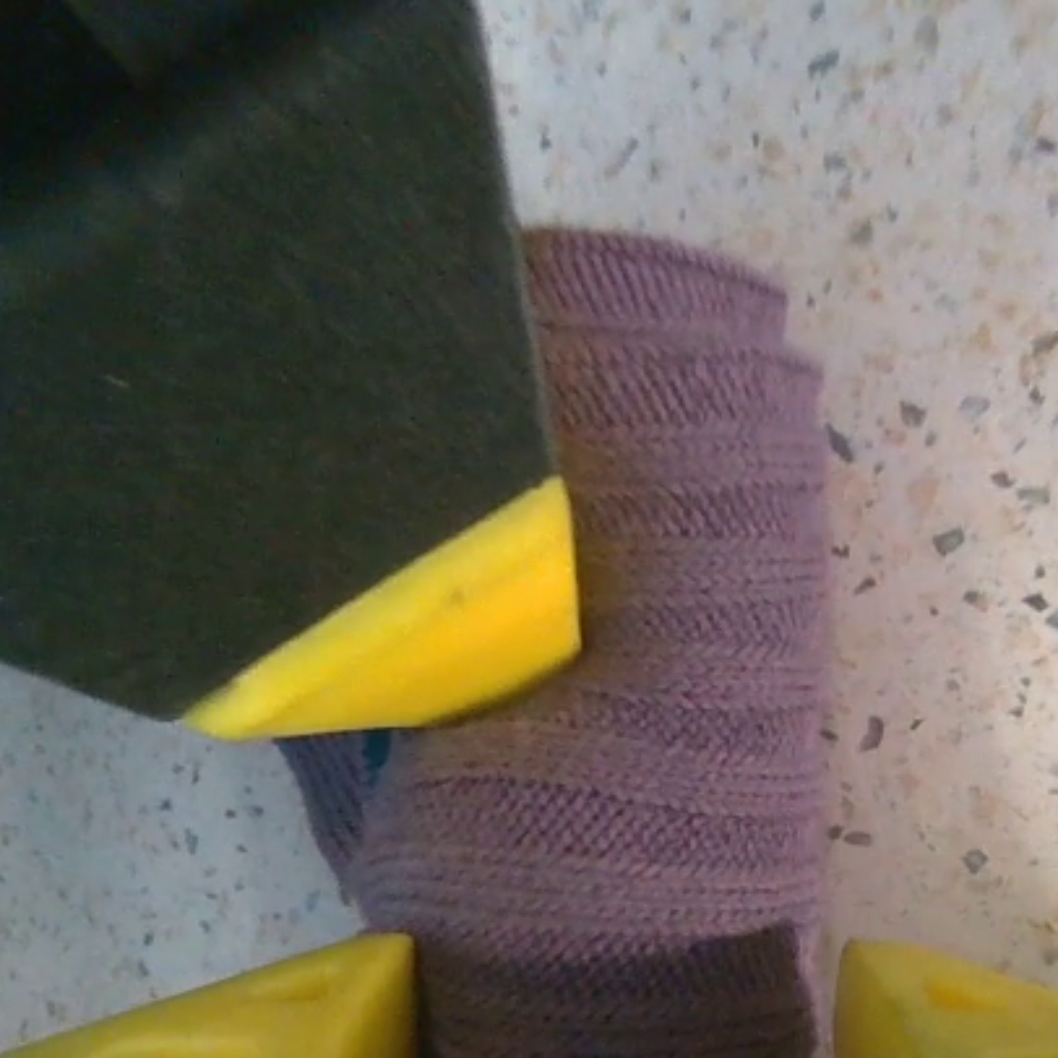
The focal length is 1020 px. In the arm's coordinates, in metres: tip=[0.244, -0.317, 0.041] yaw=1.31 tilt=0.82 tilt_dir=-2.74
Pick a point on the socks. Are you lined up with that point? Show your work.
Socks: pixel (652, 785)
Spot straight below the gripper: (626, 996)
Error right in the image: about 0.008 m
Error up in the image: about 0.020 m
Image right, in the arm's axes = (cos(yaw), sin(yaw)) = (cos(1.31), sin(1.31)) = (0.258, 0.966)
Image up, in the arm's axes = (-sin(yaw), cos(yaw)) = (-0.966, 0.258)
Move = error right * image right + error up * image up = 0.008 * (0.258, 0.966) + 0.020 * (-0.966, 0.258) = (-0.017, 0.013) m
New position = tip + move = (0.244, -0.317) + (-0.017, 0.013) = (0.227, -0.304) m
Distance to move = sqrt((-0.017)^2 + 0.013^2) = 0.021 m
Lined up (within 0.02 m)? 0.021 >= 0.02, so no
